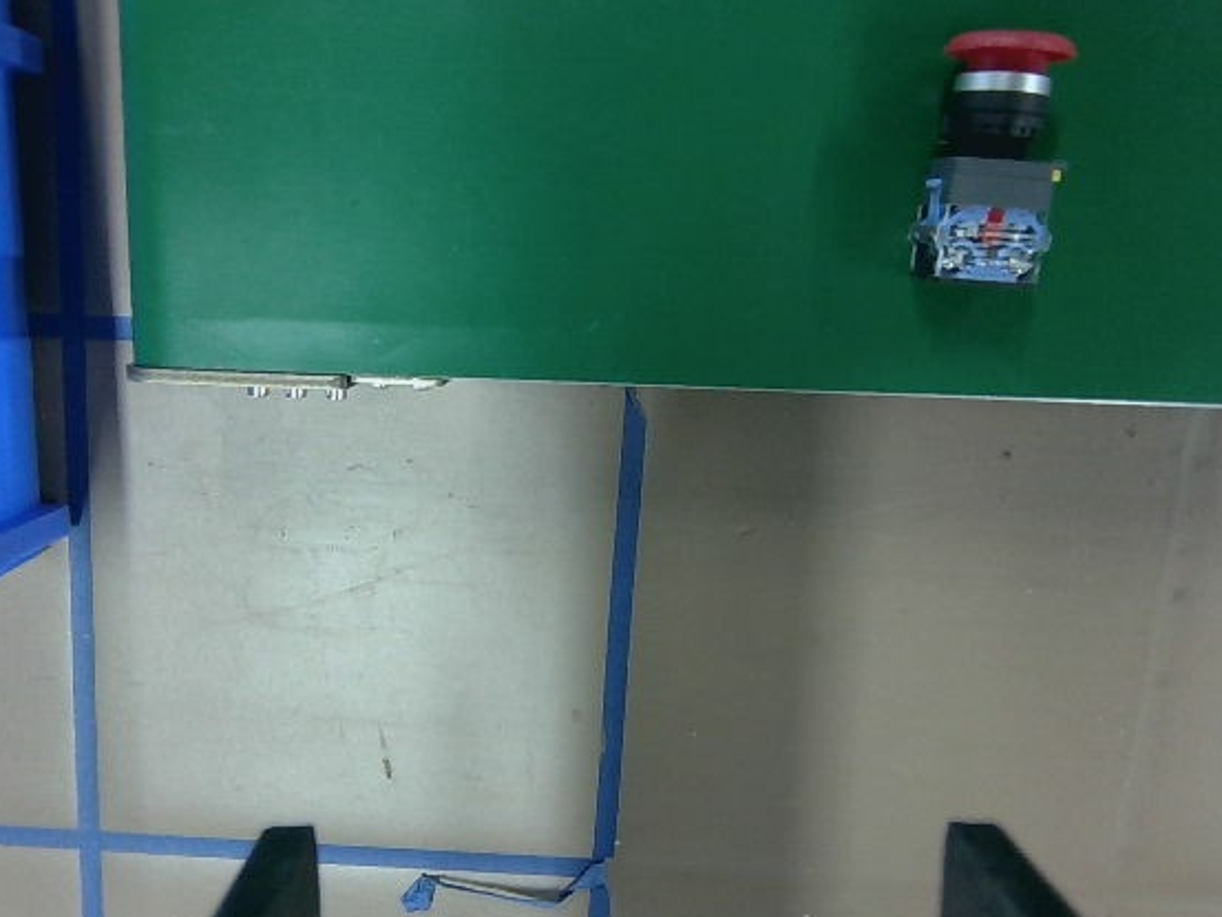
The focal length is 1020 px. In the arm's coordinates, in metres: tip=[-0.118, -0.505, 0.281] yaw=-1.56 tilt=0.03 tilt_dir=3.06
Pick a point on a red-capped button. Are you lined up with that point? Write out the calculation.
Red-capped button: at (988, 51)
Where the gripper would land: (595, 514)
Gap right in the picture ~ 0.128 m
Gap up in the picture ~ 0.167 m
Picture right, in the arm's axes = (cos(yaw), sin(yaw)) = (cos(-1.56), sin(-1.56)) = (0.011, -1.000)
Picture up, in the arm's axes = (-sin(yaw), cos(yaw)) = (1.000, 0.011)
Move = gap right * picture right + gap up * picture up = 0.128 * (0.011, -1.000) + 0.167 * (1.000, 0.011) = (0.168, -0.126) m
New position = tip + move = (-0.118, -0.505) + (0.168, -0.126) = (0.050, -0.631) m
Distance to move = sqrt(0.168**2 + (-0.126)**2) = 0.210 m
Lined up (within 0.02 m)? 0.210 >= 0.02, so no
